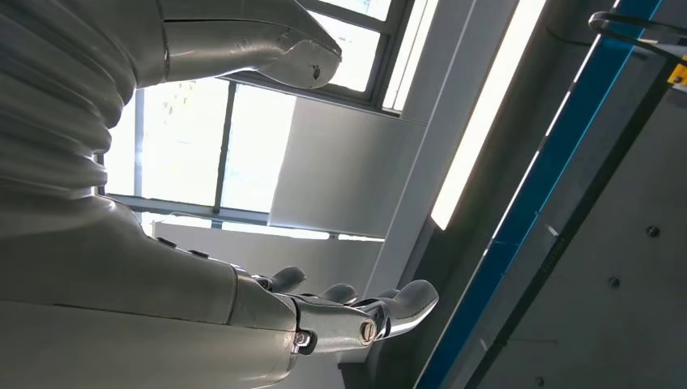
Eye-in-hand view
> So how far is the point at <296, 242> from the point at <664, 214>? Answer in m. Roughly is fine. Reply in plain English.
The real-world distance between the point at <296, 242> and the point at <664, 214> is approximately 1.9 m.
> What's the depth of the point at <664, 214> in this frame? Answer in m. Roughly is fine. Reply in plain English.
The range from the camera to the point at <664, 214> is 1.4 m.
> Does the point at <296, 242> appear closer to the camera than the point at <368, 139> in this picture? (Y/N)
N.
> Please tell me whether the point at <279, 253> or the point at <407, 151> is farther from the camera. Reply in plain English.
Measured from the camera, the farther of the point at <279, 253> and the point at <407, 151> is the point at <279, 253>.
